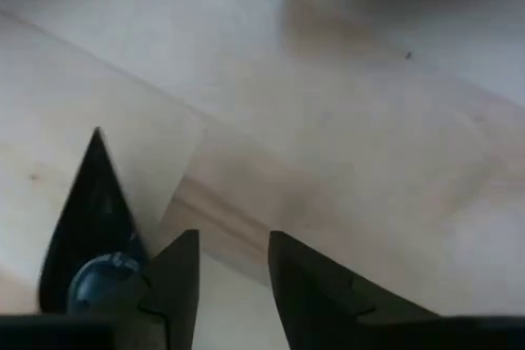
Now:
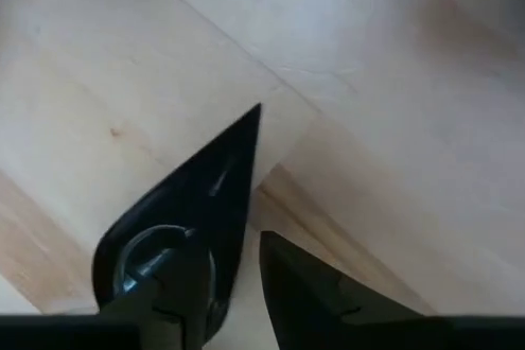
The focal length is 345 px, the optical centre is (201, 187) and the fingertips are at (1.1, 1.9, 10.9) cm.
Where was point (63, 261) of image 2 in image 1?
[12, 304]
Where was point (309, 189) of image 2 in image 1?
[217, 191]
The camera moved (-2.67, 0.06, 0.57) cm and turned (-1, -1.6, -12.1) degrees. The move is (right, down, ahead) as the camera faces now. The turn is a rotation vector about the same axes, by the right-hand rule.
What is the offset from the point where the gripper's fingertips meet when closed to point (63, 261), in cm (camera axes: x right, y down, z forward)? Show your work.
Match in image 1: (12, 304)
Lens distortion: small
Corrected for the turn = (12, 304) rotated by (1, 1.6, 12.1) degrees = (6, 255)
Parallax in x = 6 - 63 = -57 px
Pixels from centre = 6 - 201 = -195 px
Depth = (focal length * move right - pixels from centre * move ahead) / parallax = (345 * (-2.67) - (-195) * 0.57) / (-57) = (-921.15 - (-111.15)) / (-57) = -810 / (-57) = 14.2 cm
Right of the camera = (x - centre x) * depth / focal length = (63 - 201) * 14.2 / 345 = -5.7 cm
Down from the camera = (y - centre y) * depth / focal length = (261 - 187) * 14.2 / 345 = 3.0 cm
Offset = (right, down, depth) - fingertips = (-5.7, 3.0, 14.2) - (1.1, 1.9, 10.9) = (-6.8, 1.1, 3.3) cm
Between the fingers? no
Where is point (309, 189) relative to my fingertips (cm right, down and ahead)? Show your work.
Match in image 1: (217, 191)
Lens distortion: small
Corrected for the turn = (217, 191) rotated by (1, 1.6, 12.1) degrees = (226, 189)
Parallax in x = 226 - 309 = -83 px
Pixels from centre = 226 - 201 = 25 px
Depth = (focal length * move right - pixels from centre * move ahead) / parallax = (345 * (-2.67) - 25 * 0.57) / (-83) = (-921.15 - 14.25) / (-83) = -935.4 / (-83) = 11.3 cm
Right of the camera = (x - centre x) * depth / focal length = (309 - 201) * 11.3 / 345 = 3.5 cm
Down from the camera = (y - centre y) * depth / focal length = (189 - 187) * 11.3 / 345 = 0.1 cm
Offset = (right, down, depth) - fingertips = (3.5, 0.1, 11.3) - (1.1, 1.9, 10.9) = (2.4, -1.8, 0.4) cm
Between the fingers? maybe
